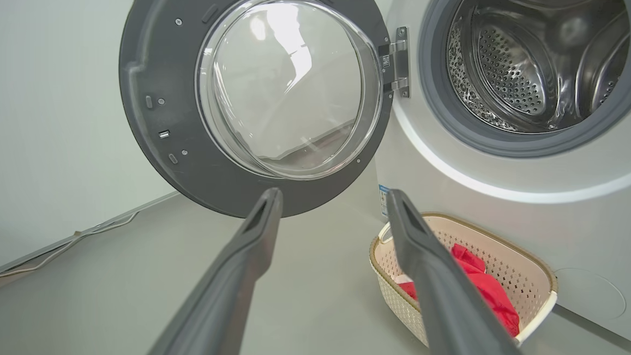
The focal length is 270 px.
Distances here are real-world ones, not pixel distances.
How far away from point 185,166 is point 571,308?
2.139 ft

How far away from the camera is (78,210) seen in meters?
0.909

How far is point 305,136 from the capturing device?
39.5 centimetres

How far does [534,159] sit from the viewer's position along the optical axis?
1.280 ft

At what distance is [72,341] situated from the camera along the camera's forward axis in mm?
614

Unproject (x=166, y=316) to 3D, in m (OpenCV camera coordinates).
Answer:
(-0.351, 0.326, 0.629)

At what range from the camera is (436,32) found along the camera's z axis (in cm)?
42.9

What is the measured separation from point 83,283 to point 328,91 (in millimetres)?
920

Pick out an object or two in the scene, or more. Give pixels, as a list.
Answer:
- thin cable (84, 233)

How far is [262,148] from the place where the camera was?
0.369 m

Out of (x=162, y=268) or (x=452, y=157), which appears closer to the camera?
(x=452, y=157)

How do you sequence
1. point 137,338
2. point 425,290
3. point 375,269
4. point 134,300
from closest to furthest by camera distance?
point 425,290 → point 375,269 → point 137,338 → point 134,300

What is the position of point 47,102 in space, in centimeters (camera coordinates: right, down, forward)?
(-81.1, -22.7, 77.8)

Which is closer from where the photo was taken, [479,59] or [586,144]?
[586,144]

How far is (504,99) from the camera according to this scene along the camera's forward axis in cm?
65.4

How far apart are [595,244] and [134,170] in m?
1.219

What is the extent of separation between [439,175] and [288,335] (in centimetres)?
43.5

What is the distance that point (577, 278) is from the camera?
0.395 m
